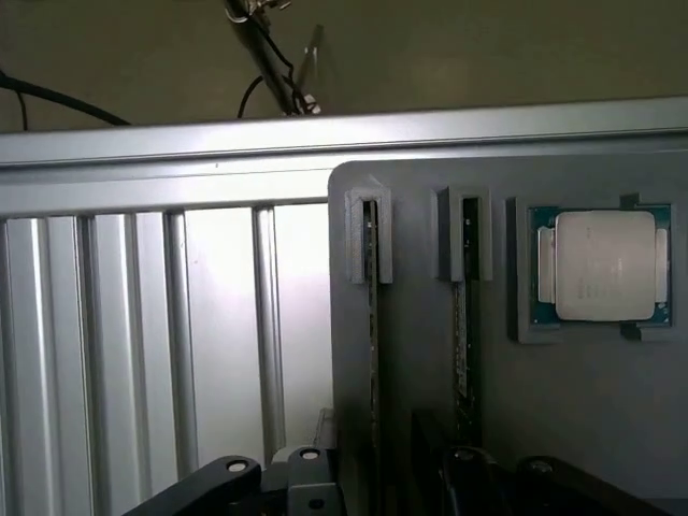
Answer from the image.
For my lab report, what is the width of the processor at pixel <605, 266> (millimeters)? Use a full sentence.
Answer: The processor at pixel <605, 266> is roughly 52 mm across.
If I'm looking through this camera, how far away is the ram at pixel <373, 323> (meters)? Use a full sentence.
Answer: The z-distance from the camera to the ram at pixel <373, 323> is 0.155 m.
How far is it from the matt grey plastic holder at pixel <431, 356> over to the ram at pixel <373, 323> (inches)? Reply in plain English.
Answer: Straight-line distance, the matt grey plastic holder at pixel <431, 356> to the ram at pixel <373, 323>: 1.4 in.
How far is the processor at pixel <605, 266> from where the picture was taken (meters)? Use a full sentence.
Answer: From the viewpoint of this photo, the processor at pixel <605, 266> is 0.160 m away.
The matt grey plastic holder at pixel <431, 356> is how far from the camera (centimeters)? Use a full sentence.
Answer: Along the camera's viewing axis, the matt grey plastic holder at pixel <431, 356> is 17.5 cm out.
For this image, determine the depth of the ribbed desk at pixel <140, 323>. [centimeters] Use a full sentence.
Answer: From the lens, the ribbed desk at pixel <140, 323> is about 18.9 cm away.
